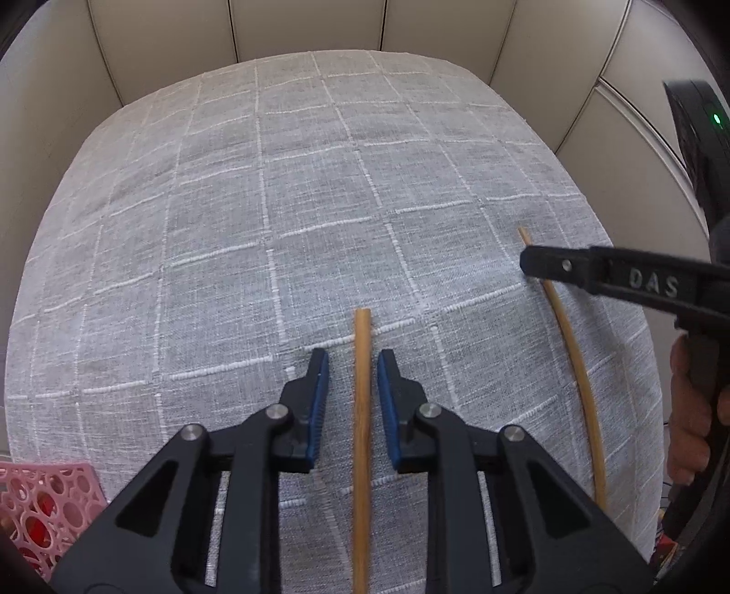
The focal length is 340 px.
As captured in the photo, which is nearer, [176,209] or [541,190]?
[176,209]

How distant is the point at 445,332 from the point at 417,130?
17.1 cm

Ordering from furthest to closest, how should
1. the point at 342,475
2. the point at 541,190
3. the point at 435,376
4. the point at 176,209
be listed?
the point at 541,190, the point at 176,209, the point at 435,376, the point at 342,475

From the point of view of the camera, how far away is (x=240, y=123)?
20.6 centimetres

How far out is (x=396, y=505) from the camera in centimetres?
9.9

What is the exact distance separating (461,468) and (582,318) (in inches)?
6.20

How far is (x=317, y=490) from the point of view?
101mm

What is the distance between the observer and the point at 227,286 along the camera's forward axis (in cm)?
14.2

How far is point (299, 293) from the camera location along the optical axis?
14.2 centimetres

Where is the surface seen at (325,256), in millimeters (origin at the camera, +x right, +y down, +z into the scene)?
(-14, -17, 153)

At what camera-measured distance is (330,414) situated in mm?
116

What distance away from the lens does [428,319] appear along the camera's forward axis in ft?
0.453

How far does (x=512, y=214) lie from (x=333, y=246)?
12.9cm

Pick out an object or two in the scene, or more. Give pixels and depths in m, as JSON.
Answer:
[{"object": "grey checked cloth", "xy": [283, 192], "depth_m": 0.171}]

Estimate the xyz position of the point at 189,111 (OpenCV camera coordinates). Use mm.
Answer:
(-171, -186, 220)

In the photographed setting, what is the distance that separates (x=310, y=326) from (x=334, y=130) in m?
0.158

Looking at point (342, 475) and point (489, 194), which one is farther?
point (489, 194)

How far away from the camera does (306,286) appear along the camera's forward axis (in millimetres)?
144
